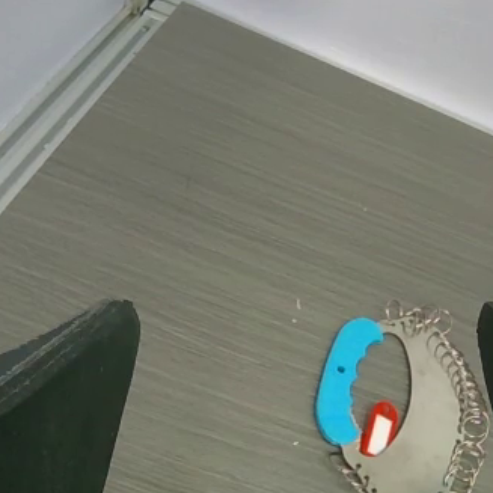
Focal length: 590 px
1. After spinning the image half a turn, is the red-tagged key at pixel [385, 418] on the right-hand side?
no
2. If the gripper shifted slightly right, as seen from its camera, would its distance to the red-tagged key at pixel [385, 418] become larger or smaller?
smaller
